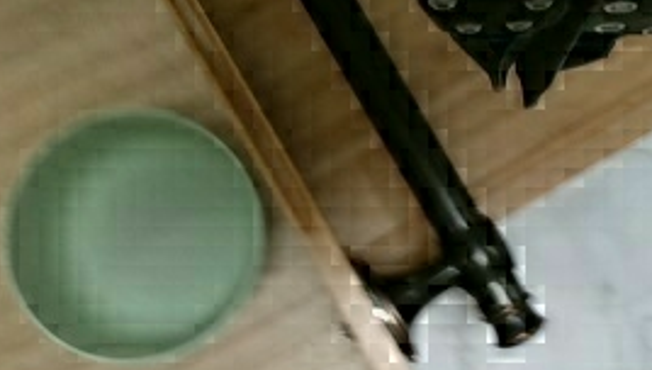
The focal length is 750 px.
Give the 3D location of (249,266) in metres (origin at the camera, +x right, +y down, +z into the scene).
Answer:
(-0.037, 0.040, 0.369)

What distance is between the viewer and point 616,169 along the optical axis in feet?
1.328

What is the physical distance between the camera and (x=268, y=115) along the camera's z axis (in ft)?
1.317

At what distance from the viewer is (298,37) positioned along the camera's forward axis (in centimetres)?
40.6

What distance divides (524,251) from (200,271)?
17.3 cm

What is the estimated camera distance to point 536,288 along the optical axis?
402 mm

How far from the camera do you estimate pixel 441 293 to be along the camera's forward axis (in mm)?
320

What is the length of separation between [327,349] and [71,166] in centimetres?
15.3

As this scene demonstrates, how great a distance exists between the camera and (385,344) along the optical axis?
0.289 meters

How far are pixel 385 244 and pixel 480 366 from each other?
86 mm

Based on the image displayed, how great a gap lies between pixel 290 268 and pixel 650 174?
0.666ft

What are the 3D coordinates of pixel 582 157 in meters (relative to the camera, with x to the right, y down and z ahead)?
(0.137, -0.015, 0.394)

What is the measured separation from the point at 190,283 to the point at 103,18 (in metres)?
0.147

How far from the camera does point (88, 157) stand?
0.370 m

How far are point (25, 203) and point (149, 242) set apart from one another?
60 mm

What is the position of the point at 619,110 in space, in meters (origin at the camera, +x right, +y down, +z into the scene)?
(0.156, -0.040, 0.395)

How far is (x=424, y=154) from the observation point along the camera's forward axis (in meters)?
0.325

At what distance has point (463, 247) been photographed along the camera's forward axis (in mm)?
317
